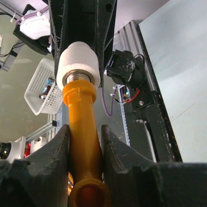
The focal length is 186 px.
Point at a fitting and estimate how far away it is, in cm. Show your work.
Pixel: (77, 62)
Endpoints: (58, 66), (98, 64)
Apparent size = √((98 - 58)² + (66 - 64)²) = 40 px
Physical size ≈ 3.7 cm
Depth = focal length · physical size / apparent size = 186 · 3.7 / 40 = 17.2 cm
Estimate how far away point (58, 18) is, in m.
0.194
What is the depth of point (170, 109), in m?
0.511
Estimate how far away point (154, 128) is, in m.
0.523
